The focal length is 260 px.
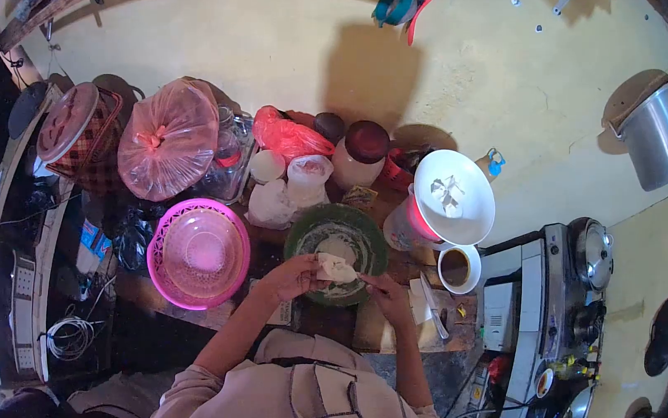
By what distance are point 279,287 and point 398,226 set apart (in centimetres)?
34.3

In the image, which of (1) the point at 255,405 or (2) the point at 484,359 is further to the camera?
(2) the point at 484,359

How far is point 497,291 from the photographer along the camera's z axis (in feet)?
4.46

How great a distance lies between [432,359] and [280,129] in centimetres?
156.4

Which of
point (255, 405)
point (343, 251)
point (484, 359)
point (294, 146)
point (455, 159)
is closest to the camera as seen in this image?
point (255, 405)

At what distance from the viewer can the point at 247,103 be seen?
2.170 ft

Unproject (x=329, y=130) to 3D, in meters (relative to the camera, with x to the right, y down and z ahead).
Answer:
(-0.013, -0.212, 0.667)

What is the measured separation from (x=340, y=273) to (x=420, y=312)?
33.7cm

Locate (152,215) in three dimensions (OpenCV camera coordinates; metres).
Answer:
(-0.433, 0.016, 0.498)

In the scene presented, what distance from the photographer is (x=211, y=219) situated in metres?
0.59

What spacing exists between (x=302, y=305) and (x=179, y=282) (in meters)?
0.32

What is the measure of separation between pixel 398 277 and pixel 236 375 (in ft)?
1.56

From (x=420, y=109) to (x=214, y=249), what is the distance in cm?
63.0

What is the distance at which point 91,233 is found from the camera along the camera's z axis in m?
0.81

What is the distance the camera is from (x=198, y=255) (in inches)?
22.95

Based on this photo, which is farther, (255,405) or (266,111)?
(266,111)

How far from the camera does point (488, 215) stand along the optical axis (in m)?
0.45

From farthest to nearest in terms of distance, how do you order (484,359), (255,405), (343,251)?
(484,359) → (343,251) → (255,405)

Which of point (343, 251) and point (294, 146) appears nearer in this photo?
point (294, 146)

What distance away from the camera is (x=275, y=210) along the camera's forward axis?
56.0cm

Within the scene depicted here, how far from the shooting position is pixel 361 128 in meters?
0.57

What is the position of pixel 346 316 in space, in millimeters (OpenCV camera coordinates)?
(32, 252, 565)

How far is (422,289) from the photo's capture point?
0.64 m
